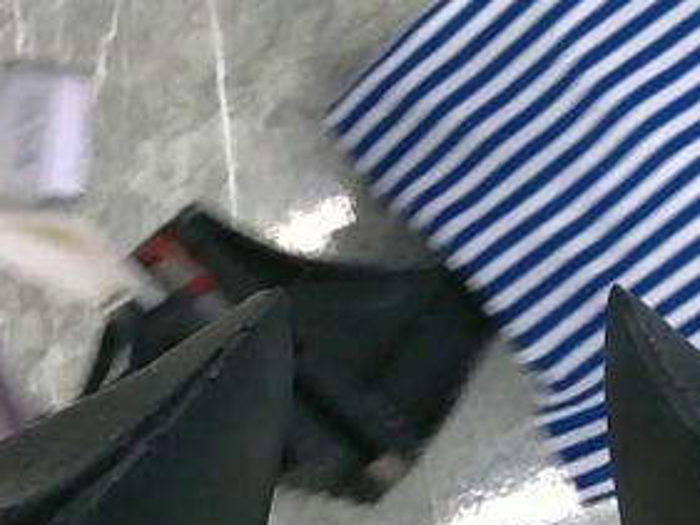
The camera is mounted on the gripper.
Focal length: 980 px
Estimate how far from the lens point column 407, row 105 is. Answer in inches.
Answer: Approximately 13.9 in.
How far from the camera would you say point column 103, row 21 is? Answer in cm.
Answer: Approximately 41.4 cm.
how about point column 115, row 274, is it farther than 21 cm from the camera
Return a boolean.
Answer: True
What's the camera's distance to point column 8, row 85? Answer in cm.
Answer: Approximately 27.0 cm.
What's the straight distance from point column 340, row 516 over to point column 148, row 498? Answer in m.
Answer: Approximately 0.318 m.
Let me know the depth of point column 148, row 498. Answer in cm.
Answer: Approximately 9.2 cm.
